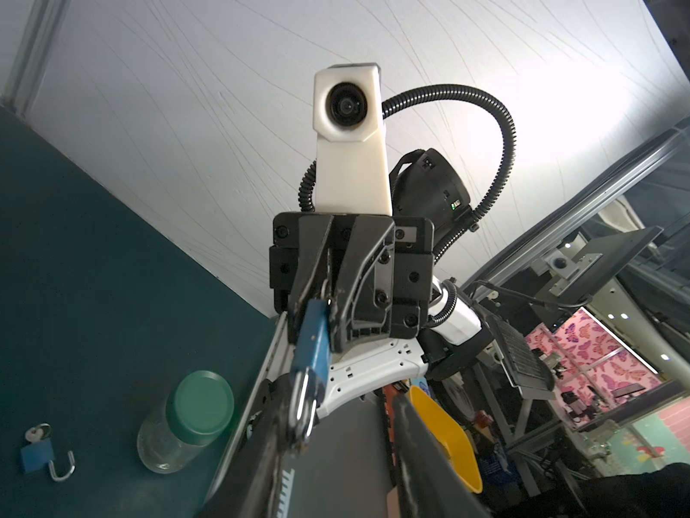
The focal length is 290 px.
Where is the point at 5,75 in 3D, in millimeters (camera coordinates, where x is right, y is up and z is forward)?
(-689, 347, 557)

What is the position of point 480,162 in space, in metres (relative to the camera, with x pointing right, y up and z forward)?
(0.286, 0.192, 0.615)

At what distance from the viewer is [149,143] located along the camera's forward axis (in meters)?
0.630

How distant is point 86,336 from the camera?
1.391ft

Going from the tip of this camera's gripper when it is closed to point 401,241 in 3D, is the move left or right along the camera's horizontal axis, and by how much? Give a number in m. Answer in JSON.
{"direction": "right", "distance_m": 0.038}

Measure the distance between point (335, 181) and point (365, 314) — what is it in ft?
0.240

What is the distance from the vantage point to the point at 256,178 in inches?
25.56

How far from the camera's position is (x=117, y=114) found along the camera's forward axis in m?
0.611

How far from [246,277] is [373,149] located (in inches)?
26.11

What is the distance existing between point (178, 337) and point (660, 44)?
998mm

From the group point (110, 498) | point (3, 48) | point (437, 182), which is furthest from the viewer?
point (3, 48)

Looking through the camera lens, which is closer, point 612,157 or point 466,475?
point 612,157

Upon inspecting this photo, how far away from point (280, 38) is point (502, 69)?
1.401 ft

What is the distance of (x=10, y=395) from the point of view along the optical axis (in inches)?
13.09

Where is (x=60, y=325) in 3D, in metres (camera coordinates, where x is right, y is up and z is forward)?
(-0.408, -0.088, 0.408)

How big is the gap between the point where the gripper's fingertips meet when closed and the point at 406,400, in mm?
25

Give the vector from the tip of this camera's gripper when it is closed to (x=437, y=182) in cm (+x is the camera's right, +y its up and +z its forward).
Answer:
(7.7, 10.5, 13.6)

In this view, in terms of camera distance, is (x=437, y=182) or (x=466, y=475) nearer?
(x=437, y=182)

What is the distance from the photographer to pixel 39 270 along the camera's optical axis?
1.414 feet

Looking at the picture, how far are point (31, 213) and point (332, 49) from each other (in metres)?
0.592

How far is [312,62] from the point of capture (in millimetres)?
555

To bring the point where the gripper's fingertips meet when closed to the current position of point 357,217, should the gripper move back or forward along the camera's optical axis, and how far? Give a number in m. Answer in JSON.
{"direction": "forward", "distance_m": 0.066}

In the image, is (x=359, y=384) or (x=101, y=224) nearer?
(x=359, y=384)

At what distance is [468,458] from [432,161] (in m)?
0.805

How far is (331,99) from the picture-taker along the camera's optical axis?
14.8 centimetres

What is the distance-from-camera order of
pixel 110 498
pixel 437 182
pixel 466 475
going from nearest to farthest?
1. pixel 437 182
2. pixel 110 498
3. pixel 466 475

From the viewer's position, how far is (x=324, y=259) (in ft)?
0.478
